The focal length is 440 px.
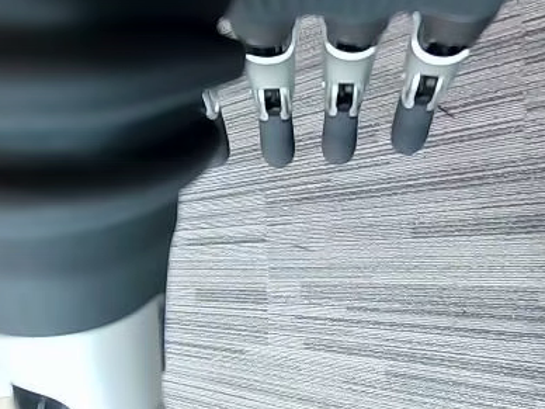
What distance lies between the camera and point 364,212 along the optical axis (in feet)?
2.467

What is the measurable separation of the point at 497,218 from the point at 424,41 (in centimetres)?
56.6

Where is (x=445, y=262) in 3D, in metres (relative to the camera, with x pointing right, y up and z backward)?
(0.259, -0.088, -0.670)

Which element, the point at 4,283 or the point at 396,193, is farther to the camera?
the point at 396,193

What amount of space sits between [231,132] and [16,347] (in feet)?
2.906

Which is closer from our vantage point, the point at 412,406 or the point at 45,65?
the point at 45,65

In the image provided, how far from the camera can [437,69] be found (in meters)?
0.157

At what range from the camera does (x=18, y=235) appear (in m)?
0.056

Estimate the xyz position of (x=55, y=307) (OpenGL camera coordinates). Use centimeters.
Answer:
(-3.2, -1.5, -6.5)

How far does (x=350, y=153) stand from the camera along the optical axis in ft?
0.628

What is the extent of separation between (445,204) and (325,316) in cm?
27.8

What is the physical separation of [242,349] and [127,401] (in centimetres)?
83.9

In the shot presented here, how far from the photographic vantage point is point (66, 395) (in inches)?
3.06

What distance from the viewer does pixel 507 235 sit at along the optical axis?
0.626 meters

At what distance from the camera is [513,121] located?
0.635m

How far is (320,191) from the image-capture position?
803 millimetres

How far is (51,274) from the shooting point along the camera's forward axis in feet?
0.200

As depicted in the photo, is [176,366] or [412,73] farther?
[176,366]

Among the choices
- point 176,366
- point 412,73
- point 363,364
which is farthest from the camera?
point 176,366

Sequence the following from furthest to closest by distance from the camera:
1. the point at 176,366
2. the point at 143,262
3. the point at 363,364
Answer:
the point at 176,366 > the point at 363,364 > the point at 143,262

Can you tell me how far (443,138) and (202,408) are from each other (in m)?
0.720

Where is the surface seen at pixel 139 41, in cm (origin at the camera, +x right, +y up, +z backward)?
(-1.5, 1.8, -5.3)

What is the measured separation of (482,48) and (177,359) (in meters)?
0.834
